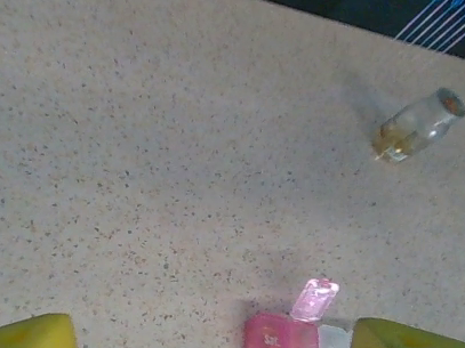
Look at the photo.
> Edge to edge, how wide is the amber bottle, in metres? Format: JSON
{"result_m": 0.049}
